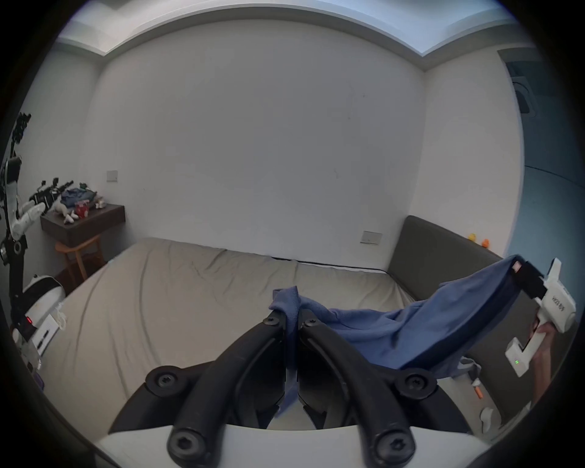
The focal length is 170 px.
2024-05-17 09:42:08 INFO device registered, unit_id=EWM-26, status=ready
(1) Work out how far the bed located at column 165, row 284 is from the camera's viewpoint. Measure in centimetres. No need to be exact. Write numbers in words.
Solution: Sixty-eight centimetres.
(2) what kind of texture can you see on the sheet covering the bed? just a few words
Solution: wrinkles and creases
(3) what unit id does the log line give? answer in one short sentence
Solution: the unit id is EWM-26.
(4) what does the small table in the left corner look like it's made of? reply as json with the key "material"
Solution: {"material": "wood"}
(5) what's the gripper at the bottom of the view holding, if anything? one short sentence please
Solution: it's gripping a piece of blue fabric.
